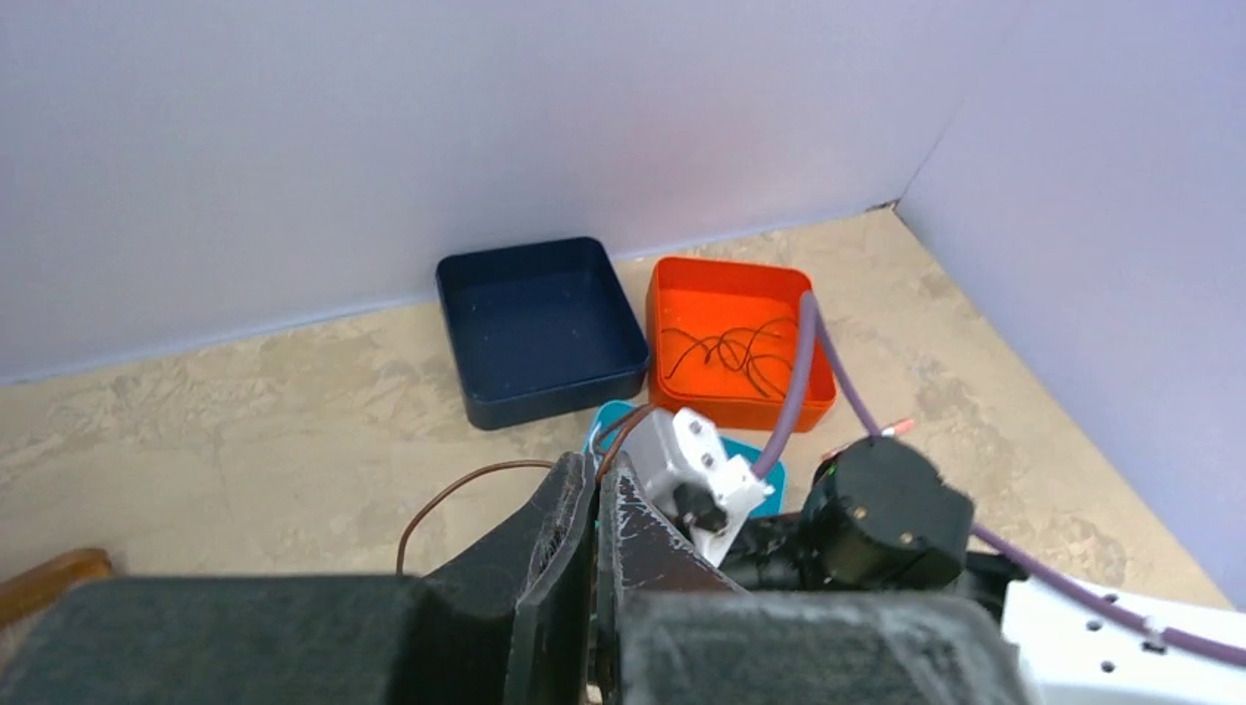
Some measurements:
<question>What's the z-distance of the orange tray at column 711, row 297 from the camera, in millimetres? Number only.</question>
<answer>761</answer>
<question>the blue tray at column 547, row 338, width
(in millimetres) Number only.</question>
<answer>191</answer>
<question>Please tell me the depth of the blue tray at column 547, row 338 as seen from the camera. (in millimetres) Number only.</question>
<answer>689</answer>
